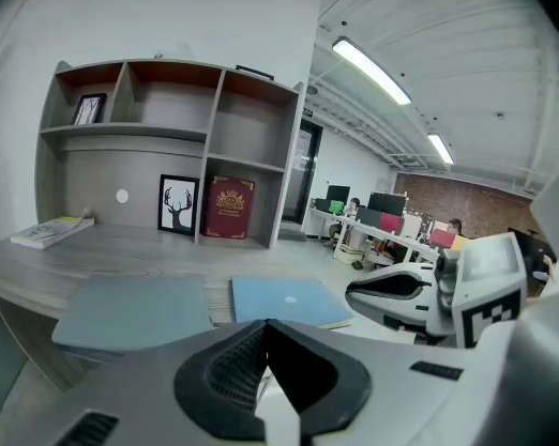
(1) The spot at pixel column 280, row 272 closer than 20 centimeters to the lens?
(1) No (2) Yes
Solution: (1)
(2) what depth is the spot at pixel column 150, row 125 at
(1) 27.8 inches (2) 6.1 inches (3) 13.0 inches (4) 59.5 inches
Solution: (3)
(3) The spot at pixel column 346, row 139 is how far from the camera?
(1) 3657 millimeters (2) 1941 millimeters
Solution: (1)
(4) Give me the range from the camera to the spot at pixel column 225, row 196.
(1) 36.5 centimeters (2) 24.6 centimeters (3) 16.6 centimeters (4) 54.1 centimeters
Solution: (4)
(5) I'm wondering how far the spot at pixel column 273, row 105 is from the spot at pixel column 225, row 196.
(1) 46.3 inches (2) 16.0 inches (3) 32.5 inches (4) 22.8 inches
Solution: (2)
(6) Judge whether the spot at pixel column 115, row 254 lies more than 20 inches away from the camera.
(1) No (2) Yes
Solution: (1)
